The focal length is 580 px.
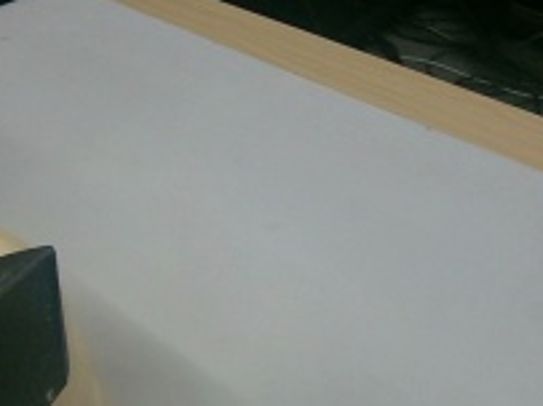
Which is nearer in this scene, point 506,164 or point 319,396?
point 319,396

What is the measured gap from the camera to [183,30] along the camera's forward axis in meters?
0.508

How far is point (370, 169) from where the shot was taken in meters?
0.366

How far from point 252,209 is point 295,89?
0.441 feet

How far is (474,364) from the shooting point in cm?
26.1

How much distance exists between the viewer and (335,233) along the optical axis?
0.324 metres

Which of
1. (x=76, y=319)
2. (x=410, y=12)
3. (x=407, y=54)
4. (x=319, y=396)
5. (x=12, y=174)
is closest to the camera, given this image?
(x=319, y=396)

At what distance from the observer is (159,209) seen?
1.116ft

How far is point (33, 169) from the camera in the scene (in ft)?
1.211

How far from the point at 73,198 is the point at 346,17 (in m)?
1.445

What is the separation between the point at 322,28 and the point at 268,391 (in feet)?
4.799

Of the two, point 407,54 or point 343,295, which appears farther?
point 407,54

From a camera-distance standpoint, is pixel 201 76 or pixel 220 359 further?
pixel 201 76

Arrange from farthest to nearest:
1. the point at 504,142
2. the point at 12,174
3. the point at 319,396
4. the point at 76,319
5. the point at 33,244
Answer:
the point at 504,142
the point at 12,174
the point at 33,244
the point at 76,319
the point at 319,396

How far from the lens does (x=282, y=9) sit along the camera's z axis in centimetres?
152.9

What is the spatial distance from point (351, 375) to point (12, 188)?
23.2 centimetres

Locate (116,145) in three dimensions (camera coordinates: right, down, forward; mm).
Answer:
(-101, -37, 386)

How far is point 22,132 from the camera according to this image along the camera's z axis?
398 mm

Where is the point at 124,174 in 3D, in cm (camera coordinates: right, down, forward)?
(-9.0, -1.7, 36.4)

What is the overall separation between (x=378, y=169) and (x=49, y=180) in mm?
203

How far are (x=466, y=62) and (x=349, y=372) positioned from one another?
5.296 ft

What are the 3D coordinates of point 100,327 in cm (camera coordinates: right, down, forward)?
(-8.2, 6.0, 27.9)

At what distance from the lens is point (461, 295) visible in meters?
0.290
